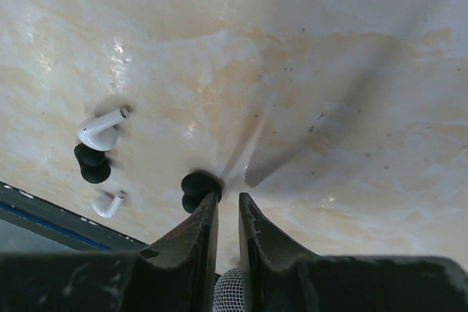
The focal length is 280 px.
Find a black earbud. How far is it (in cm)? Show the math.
Pixel: (93, 164)
Opposite edges: (80, 166), (106, 157)
Span in the image = sqrt((106 - 80)^2 + (166 - 157)^2) = 28 px
Actual span ≈ 1.7 cm
Depth = focal length * actual span / span in the image = 280 * 1.7 / 28 = 17.0 cm
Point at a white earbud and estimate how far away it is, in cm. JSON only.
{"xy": [97, 133], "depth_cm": 13.5}
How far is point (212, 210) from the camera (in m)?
0.115
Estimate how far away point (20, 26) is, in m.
0.111
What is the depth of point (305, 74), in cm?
9.2
